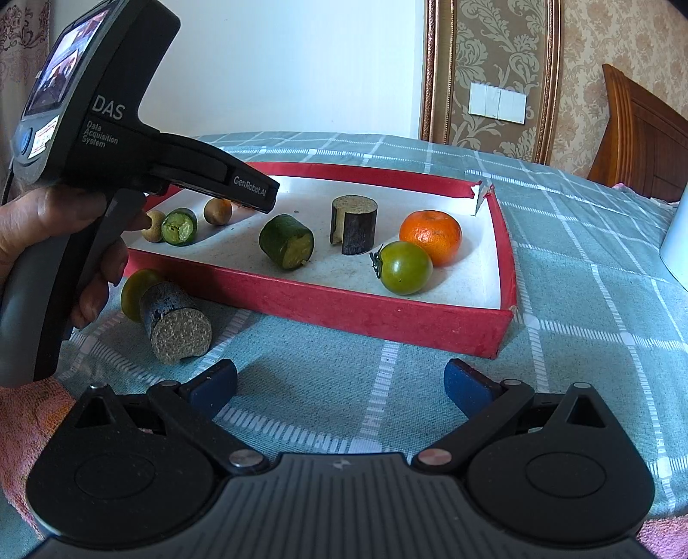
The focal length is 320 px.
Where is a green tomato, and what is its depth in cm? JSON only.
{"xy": [402, 265], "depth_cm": 18.6}
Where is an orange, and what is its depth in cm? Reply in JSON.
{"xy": [435, 231], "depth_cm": 21.0}
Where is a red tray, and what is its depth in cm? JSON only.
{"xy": [471, 330], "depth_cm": 15.0}
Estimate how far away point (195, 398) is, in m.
0.090
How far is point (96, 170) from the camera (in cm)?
9.8
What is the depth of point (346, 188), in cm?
31.3
